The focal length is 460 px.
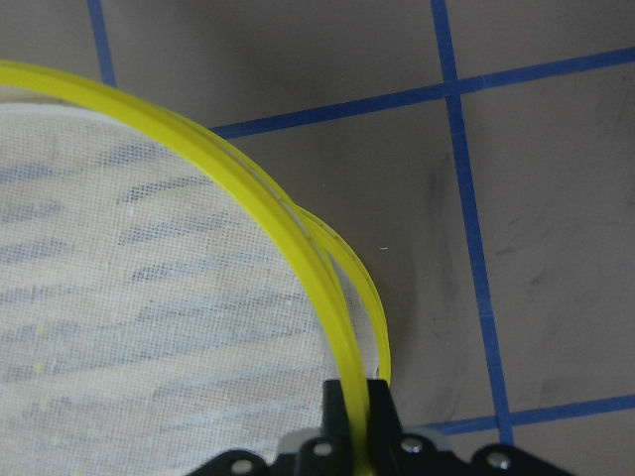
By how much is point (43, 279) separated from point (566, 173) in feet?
1.02

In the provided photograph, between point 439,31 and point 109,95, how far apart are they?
10.11 inches

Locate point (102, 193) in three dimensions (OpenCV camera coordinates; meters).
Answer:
(-0.074, -0.014, 0.154)

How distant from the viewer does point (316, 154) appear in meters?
0.32

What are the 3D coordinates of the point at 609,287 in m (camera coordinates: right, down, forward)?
(0.198, 0.036, 0.317)

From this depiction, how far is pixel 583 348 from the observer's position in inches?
12.57

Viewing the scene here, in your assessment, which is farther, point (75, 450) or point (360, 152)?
point (360, 152)

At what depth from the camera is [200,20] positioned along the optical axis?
0.32 meters

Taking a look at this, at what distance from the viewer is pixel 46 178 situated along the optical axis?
6.01 inches

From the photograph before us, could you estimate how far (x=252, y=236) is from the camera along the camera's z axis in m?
0.15

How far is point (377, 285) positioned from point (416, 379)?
0.07 m

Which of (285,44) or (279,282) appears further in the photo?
(285,44)

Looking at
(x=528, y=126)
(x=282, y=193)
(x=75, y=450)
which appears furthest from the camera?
(x=528, y=126)

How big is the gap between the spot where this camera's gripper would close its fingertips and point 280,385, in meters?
0.03

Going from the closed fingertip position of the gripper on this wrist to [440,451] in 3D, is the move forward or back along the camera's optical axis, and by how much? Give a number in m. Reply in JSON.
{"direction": "back", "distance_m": 0.049}

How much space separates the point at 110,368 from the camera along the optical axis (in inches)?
6.34

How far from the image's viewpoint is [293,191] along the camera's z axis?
0.33 metres

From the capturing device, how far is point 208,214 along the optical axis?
15.5cm

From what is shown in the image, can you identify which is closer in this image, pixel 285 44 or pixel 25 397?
pixel 25 397

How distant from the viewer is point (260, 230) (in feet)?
0.50

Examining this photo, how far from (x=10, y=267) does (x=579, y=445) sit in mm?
361

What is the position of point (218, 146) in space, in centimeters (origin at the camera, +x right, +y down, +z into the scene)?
(-3.0, -2.5, 13.0)

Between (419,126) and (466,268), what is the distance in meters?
0.10

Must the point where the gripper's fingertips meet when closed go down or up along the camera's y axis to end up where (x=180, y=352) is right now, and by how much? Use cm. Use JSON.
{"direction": "up", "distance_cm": 1.9}

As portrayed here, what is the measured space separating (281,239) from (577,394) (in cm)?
29.4

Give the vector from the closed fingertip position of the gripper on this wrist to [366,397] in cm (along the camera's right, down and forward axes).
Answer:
(0.2, -1.3, -2.5)

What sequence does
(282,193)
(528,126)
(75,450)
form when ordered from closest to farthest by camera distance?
(282,193)
(75,450)
(528,126)
